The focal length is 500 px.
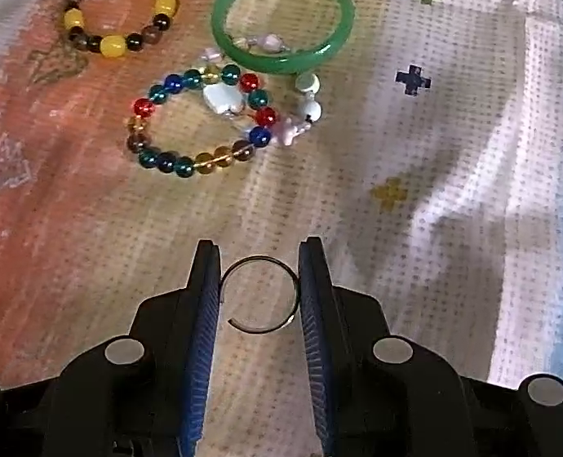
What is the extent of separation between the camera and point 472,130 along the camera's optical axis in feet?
0.687

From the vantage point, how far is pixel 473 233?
0.196 metres

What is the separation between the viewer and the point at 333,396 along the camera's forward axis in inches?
3.08

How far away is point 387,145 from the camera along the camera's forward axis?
21.3 centimetres

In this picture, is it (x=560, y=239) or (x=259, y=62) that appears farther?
(x=259, y=62)

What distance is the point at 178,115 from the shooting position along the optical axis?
231 millimetres

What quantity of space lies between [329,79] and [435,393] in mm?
181

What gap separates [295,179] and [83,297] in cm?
10.6

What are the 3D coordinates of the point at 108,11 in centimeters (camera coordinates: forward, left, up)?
(26.2, 10.3, 12.4)

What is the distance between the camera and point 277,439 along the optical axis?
177 mm

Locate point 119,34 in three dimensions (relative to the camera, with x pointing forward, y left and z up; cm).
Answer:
(25.5, 9.1, 10.6)

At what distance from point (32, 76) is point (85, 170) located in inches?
3.02

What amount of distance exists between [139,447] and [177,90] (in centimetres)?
18.8

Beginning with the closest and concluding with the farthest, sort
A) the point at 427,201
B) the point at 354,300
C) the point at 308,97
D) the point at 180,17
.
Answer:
the point at 354,300
the point at 427,201
the point at 308,97
the point at 180,17

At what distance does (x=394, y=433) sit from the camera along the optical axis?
0.073m

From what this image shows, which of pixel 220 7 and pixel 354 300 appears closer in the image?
pixel 354 300

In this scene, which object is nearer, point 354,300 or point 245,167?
point 354,300

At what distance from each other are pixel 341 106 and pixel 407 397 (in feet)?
0.558

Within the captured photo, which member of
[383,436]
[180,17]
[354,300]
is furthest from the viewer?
[180,17]

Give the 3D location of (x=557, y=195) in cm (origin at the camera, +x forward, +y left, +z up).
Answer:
(19.8, -12.2, 1.0)

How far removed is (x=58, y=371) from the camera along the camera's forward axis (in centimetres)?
19.4

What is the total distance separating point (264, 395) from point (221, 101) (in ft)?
0.432

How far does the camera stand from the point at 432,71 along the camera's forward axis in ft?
0.727
